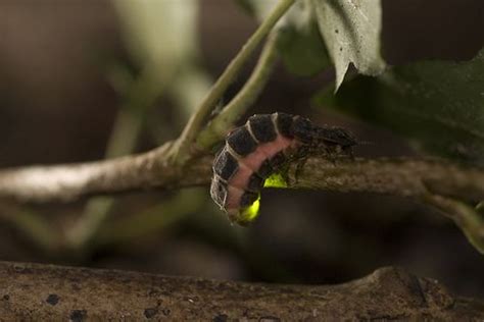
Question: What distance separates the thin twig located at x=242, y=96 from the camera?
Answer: about 13.9 centimeters

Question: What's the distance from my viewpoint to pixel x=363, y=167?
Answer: about 13.5 centimeters

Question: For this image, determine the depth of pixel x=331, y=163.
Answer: about 13.4 centimeters

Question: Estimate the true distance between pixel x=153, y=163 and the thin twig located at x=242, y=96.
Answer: about 1.5 centimeters

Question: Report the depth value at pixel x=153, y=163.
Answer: about 14.8 centimeters

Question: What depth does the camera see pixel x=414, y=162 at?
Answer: about 13.9 centimeters

